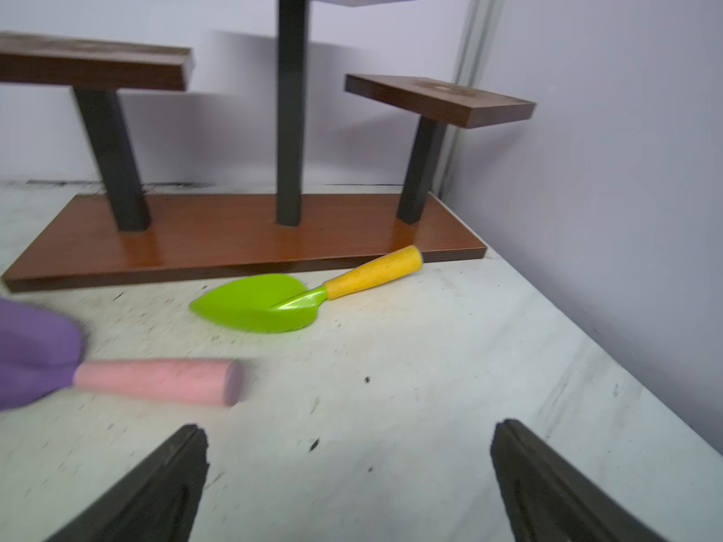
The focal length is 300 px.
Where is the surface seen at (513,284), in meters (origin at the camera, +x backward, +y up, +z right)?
(-0.361, -0.014, 0.175)

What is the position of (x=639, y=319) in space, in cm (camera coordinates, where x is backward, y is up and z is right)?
(-29.4, -4.1, 25.5)

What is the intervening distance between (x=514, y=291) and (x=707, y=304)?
0.460 ft

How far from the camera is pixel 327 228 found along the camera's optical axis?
0.362m

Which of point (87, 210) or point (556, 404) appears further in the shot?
point (87, 210)

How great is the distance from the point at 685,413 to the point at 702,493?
0.080 m

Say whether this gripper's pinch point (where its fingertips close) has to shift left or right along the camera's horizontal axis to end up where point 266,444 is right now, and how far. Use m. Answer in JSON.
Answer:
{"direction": "left", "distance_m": 0.053}

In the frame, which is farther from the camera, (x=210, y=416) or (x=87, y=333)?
(x=87, y=333)

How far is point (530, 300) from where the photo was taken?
343 mm

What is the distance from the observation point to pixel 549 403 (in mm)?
242

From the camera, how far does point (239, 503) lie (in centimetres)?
15.7

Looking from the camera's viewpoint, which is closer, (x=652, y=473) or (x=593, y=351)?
(x=652, y=473)

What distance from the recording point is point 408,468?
186mm

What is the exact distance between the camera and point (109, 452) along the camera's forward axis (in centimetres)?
16.3

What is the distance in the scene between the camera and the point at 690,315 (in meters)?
0.262

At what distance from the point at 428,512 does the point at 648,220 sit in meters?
0.300

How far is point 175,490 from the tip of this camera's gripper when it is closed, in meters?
0.050

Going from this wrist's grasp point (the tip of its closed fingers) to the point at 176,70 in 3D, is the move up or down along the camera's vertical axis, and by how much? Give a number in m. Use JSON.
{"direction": "up", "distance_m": 0.176}

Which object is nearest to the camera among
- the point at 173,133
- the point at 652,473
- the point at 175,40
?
the point at 652,473

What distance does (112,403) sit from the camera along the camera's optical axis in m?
0.183

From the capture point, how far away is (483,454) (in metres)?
0.201

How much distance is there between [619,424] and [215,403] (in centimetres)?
28.6

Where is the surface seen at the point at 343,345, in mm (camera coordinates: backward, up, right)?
(-250, -57, -15)

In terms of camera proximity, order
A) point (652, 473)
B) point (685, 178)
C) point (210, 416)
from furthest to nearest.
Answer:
point (685, 178), point (652, 473), point (210, 416)

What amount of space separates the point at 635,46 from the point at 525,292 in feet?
0.766

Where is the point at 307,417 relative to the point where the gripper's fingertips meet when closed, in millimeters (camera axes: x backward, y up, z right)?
(-102, -40, -31)

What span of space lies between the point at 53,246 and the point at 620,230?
0.531 metres
